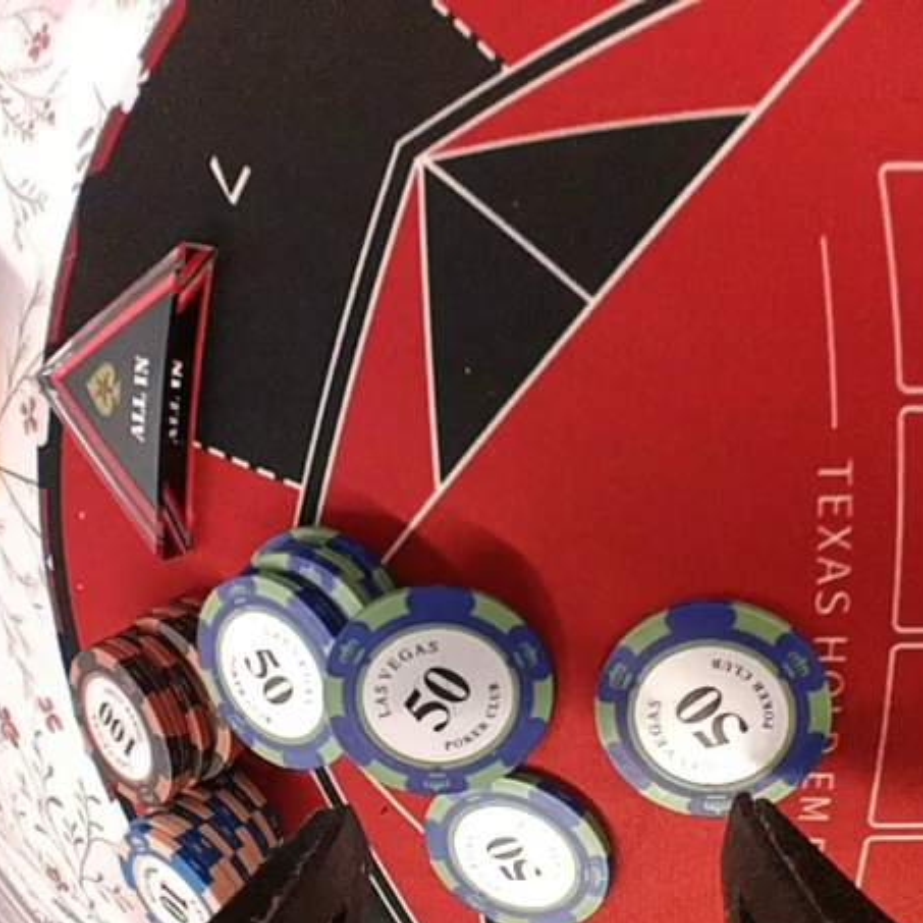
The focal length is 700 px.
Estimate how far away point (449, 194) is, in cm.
11.3
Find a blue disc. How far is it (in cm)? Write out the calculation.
Pixel: (439, 693)
Edges: (327, 690), (553, 690)
Span in pixels = 553 - 327 = 226 px
Physical span ≈ 3.9 cm
Distance = focal length × physical span / span in pixels = 700 × 3.9 / 226 = 12.1 cm
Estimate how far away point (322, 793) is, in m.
0.143
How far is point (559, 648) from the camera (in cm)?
11.7
